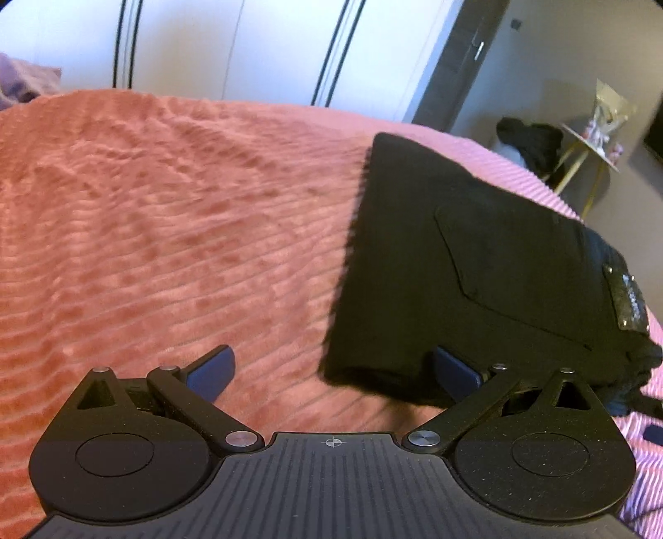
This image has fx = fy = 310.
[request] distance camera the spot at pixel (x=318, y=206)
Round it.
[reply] roughly 26 cm
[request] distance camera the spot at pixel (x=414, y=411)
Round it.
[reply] roughly 16 cm
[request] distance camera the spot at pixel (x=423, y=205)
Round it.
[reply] roughly 24 cm
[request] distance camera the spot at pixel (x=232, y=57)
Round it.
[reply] roughly 104 cm
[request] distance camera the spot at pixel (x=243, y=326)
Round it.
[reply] roughly 17 cm
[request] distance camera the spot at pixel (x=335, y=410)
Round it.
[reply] roughly 15 cm
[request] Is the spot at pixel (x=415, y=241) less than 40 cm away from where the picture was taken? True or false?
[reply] true
